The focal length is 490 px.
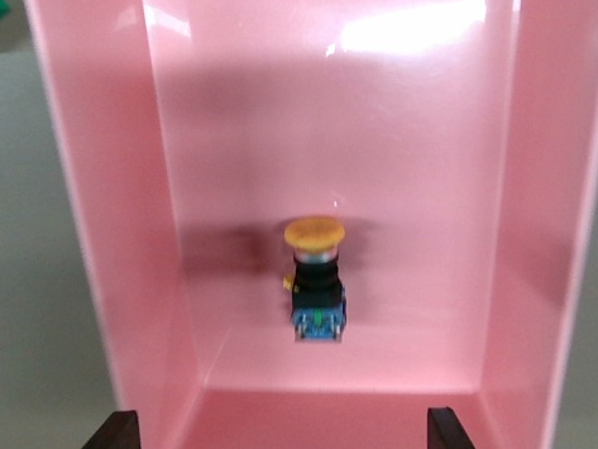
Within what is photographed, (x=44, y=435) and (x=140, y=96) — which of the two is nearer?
(x=140, y=96)

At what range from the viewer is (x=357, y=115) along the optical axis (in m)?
0.303

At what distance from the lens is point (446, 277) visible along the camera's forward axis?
0.332 meters

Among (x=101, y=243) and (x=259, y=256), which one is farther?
(x=259, y=256)

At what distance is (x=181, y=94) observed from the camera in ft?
1.026

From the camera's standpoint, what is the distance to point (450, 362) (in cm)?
35.5

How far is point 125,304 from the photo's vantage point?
288 mm

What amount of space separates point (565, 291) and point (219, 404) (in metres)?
0.259

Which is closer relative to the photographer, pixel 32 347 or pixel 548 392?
pixel 548 392

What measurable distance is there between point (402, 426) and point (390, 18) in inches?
10.51

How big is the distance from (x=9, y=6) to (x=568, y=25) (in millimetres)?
315

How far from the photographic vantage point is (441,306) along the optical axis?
34.0 cm

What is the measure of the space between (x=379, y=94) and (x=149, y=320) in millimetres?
203

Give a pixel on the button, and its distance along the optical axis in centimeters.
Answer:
[316,282], 31.2 centimeters

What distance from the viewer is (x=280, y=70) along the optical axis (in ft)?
0.984

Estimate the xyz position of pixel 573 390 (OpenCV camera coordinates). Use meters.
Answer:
(0.205, 0.124, 0.352)

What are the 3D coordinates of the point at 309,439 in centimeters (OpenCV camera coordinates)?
(0.7, 14.8, 33.2)

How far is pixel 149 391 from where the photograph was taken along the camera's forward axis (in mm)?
314
